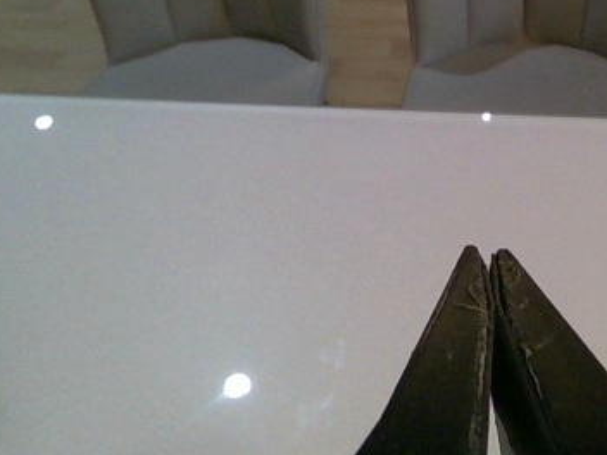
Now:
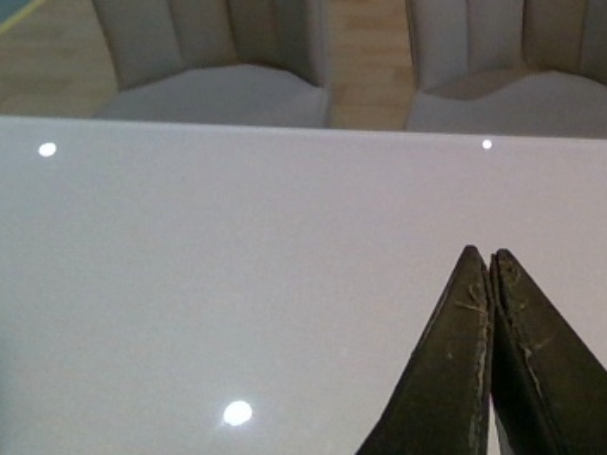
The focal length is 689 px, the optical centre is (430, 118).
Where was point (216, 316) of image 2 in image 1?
[202, 304]
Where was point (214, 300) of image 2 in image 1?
[201, 288]
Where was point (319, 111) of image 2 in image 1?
[315, 85]
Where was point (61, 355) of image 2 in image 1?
[38, 347]
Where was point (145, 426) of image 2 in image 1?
[126, 423]
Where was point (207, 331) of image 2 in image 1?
[193, 321]
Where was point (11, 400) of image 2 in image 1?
out of view
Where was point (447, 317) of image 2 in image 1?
on the gripper
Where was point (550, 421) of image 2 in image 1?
on the gripper
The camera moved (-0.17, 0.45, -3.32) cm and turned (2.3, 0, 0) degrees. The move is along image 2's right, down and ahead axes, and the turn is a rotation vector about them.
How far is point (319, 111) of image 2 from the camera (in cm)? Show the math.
Same point in image 1: (315, 85)
Lens distortion: small
Without the rotation = (315, 85) rotated by (-2.3, 0, 0) degrees = (315, 113)
Disparity in x = 315 - 319 = -4 px, too small to triangulate
Depth by eye ≈ 125.4 cm
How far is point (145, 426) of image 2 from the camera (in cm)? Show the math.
Same point in image 1: (126, 423)
Lens distortion: small
Without the rotation = (126, 423) rotated by (-2.3, 0, 0) degrees = (120, 457)
Disparity in y = 457 - 426 = 31 px
Pixels from centre = 457 - 118 = 339 px
Depth = (focal length · move down - pixels from centre · move ahead) / disparity = (689 · 0.45 - 339 · (-3.32)) / 31 = (310.05 - (-1125.48)) / 31 = 1435.53 / 31 = 46.3 cm
